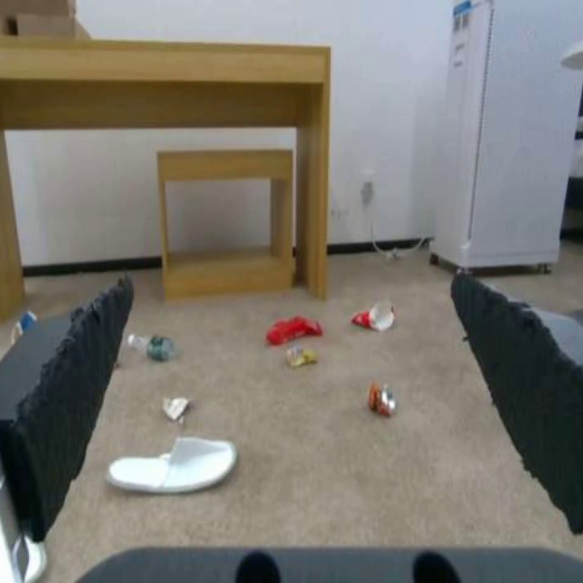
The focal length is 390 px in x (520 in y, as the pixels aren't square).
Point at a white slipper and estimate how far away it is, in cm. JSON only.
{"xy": [198, 464], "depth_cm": 80.5}
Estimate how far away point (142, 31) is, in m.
1.940
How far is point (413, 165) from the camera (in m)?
2.354
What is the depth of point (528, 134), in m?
1.791
